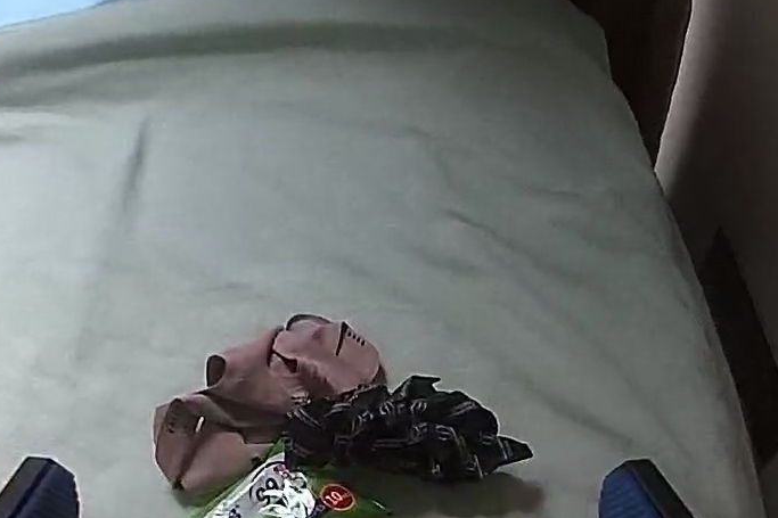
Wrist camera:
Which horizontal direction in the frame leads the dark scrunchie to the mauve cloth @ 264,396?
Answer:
left
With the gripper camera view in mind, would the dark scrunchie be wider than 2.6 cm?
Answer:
yes
